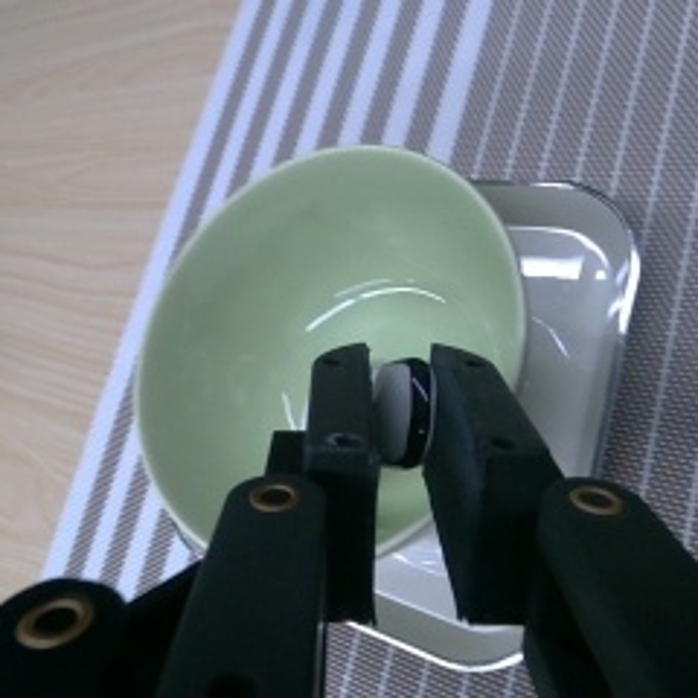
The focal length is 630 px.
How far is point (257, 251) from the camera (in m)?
0.210
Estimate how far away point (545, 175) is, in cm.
22.8
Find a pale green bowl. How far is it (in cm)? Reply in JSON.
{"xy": [353, 254], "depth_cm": 21.5}
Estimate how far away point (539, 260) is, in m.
0.215
